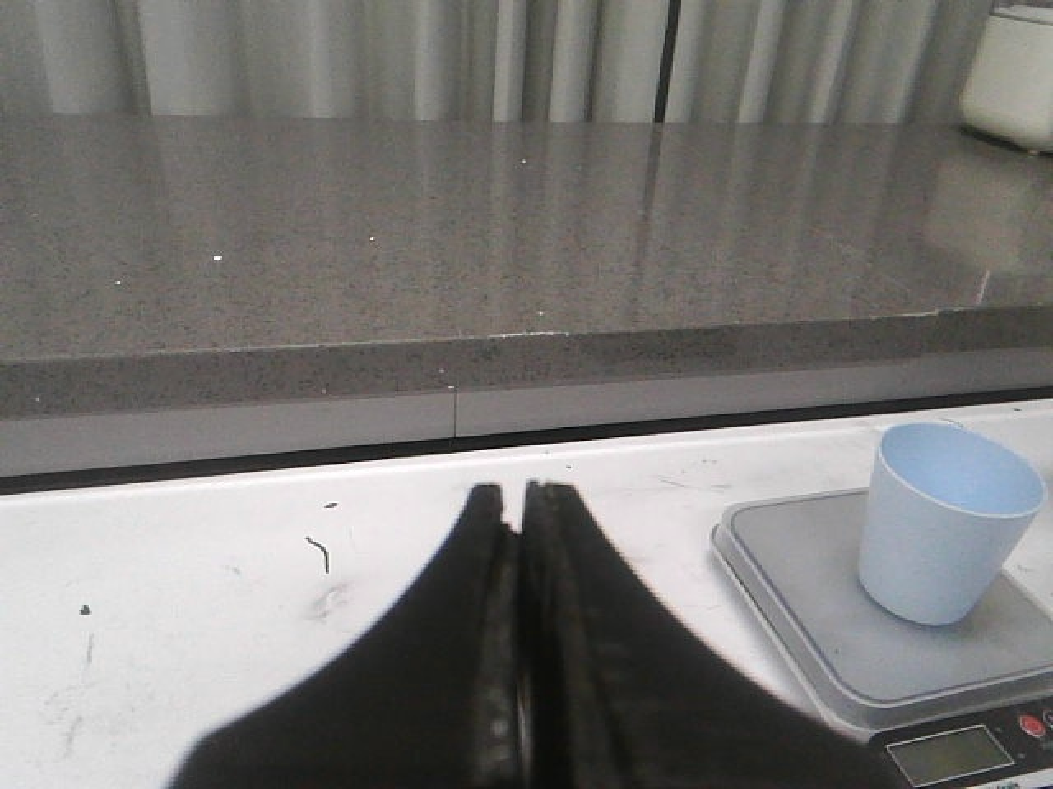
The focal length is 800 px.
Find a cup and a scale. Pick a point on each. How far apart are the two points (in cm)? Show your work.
Cup: pixel (945, 518), depth: about 37.0 cm
Scale: pixel (951, 699), depth: about 38.3 cm
Gap in the image plane: about 8.8 cm
Depth gap = 38.3 - 37.0 = 1.3 cm
Distance = sqrt(gap in the image plane^2 + depth gap^2) = sqrt(8.8^2 + 1.3^2) = 8.9 cm
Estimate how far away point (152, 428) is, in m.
0.52
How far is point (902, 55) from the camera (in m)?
1.20
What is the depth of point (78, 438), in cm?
51.6
